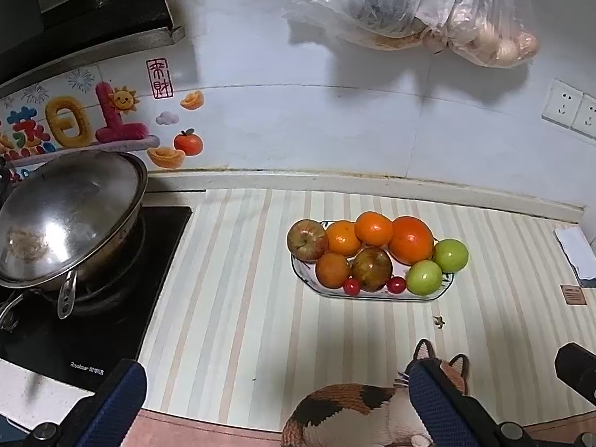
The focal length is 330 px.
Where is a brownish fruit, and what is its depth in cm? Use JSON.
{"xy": [370, 268], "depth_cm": 46.4}
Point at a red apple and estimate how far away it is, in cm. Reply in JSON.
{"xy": [307, 238], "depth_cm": 48.6}
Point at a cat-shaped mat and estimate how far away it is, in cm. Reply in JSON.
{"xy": [354, 416], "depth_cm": 38.8}
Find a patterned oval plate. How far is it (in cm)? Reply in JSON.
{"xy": [377, 293], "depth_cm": 49.1}
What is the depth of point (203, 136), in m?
0.595
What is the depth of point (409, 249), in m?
0.482
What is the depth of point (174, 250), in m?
0.577
